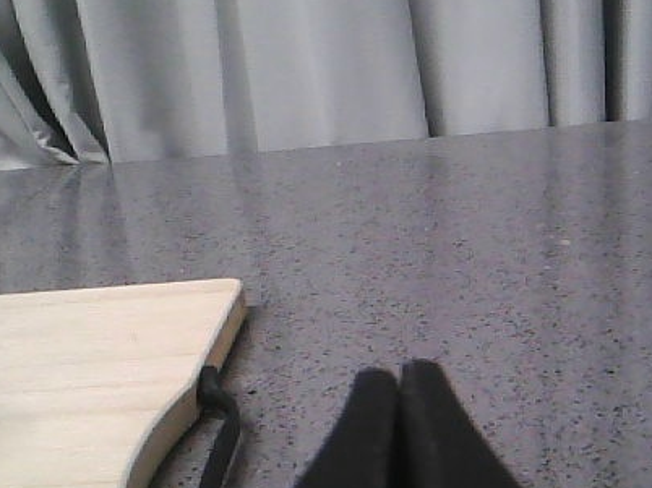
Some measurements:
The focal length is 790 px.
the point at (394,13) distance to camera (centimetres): 68
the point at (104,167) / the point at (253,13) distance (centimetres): 19
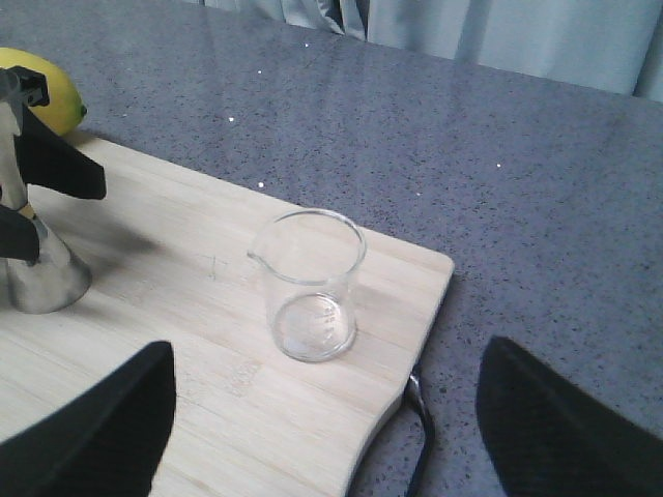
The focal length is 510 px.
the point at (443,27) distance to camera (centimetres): 58
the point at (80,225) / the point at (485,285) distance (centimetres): 26
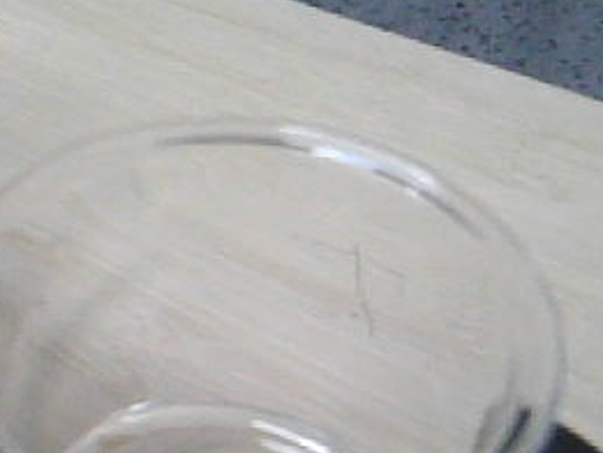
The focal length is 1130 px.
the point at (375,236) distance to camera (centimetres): 19
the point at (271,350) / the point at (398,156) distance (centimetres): 6
